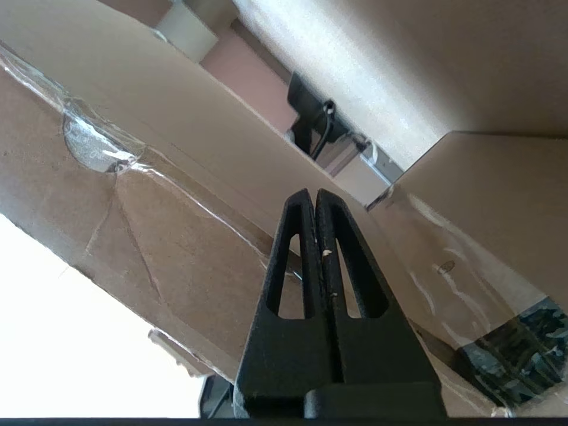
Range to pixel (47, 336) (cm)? It's 142.1 cm away.
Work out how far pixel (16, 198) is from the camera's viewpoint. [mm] 120 mm or so.
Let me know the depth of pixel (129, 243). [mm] 122 mm from the camera.
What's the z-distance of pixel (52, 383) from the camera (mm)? It's 1432 mm away.
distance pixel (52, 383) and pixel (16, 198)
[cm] It comes to 166.6 cm.
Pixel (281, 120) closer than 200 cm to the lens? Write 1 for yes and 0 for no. 1
